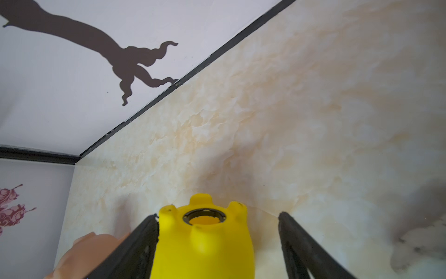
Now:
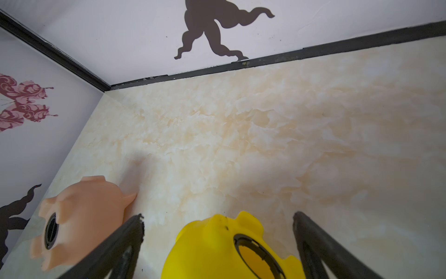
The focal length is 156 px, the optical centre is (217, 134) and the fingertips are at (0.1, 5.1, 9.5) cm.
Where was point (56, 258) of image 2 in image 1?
out of view
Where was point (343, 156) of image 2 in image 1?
[250, 119]
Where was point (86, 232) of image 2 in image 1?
out of view
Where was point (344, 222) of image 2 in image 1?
[262, 161]
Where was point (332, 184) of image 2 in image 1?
[250, 140]
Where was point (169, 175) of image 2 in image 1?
[149, 201]
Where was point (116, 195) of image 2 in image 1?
[110, 241]
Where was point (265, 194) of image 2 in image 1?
[216, 172]
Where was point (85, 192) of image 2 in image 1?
[79, 252]
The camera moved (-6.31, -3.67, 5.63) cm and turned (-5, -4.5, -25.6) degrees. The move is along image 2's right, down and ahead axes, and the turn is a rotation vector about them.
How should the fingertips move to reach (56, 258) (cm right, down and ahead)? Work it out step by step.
Match in image 1: out of view, so can't triangulate
Depth ≈ 20.3 cm
Right of the camera ≈ -20.8 cm
Down from the camera ≈ 15.1 cm
From the fingertips = (right, down, depth) - fingertips = (-20.8, 15.1, 20.3) - (0.1, 5.1, 9.5) = (-20.9, 10.0, 10.8) cm
Between the fingers? no
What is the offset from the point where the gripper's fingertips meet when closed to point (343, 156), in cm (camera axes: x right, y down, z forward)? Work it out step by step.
Match in image 1: (250, 119)
Lens distortion: small
With the camera's turn undone = (250, 119) rotated by (5, 4.5, 25.6) degrees = (269, 124)
Parallax in x = 269 - 343 = -74 px
Pixels from centre = 269 - 217 = 52 px
Depth = (focal length * move right - pixels from centre * move ahead) / parallax = (156 * (-6.31) - 52 * 5.63) / (-74) = (-984.36 - 292.76) / (-74) = -1277.12 / (-74) = 17.3 cm
Right of the camera = (x - centre x) * depth / focal length = (343 - 217) * 17.3 / 156 = 14.0 cm
Down from the camera = (y - centre y) * depth / focal length = (156 - 134) * 17.3 / 156 = 2.4 cm
From the fingertips = (right, down, depth) - fingertips = (14.0, 2.4, 17.3) - (0.1, 5.1, 9.5) = (13.9, -2.7, 7.8) cm
Between the fingers? no
